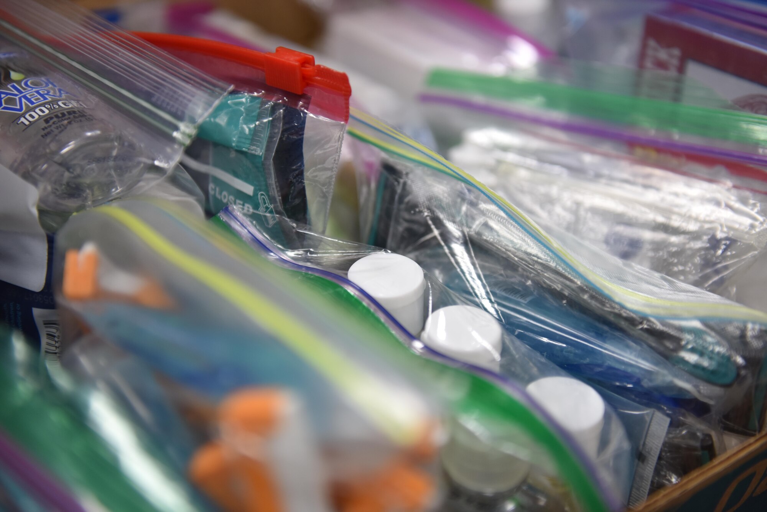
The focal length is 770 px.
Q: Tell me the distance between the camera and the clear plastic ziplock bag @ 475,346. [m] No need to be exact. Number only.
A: 0.29
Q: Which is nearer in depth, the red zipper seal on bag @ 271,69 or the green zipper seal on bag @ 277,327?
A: green zipper seal on bag
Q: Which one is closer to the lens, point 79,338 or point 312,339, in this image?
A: point 312,339
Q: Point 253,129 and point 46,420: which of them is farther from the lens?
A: point 253,129
